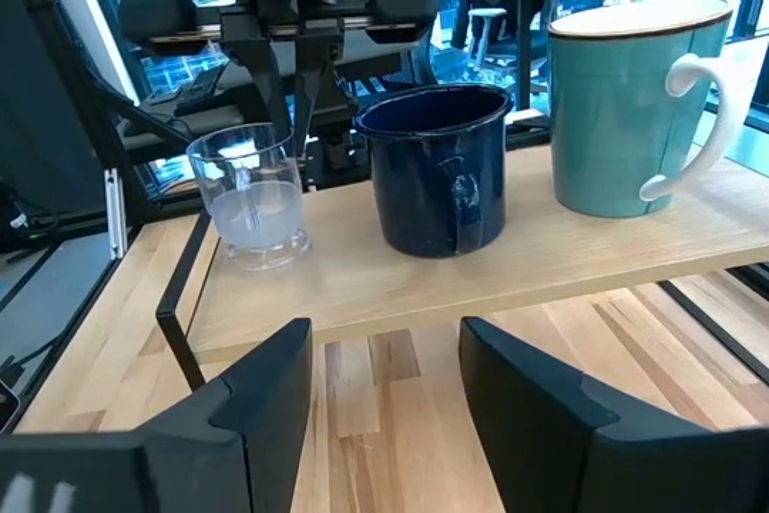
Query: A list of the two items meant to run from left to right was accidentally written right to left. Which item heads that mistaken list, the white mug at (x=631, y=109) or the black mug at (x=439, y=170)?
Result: the white mug
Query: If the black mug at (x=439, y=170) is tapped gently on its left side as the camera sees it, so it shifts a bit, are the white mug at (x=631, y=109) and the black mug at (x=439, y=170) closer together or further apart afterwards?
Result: closer together
